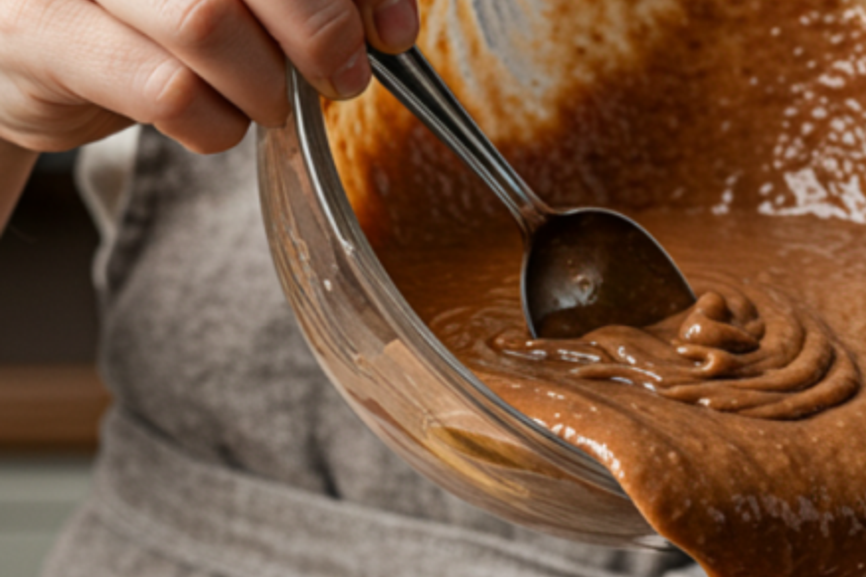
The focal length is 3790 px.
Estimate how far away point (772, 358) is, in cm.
95.1
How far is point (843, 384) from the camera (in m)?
0.945
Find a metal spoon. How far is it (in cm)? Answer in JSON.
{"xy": [558, 240], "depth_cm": 96.9}
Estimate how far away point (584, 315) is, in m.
0.963
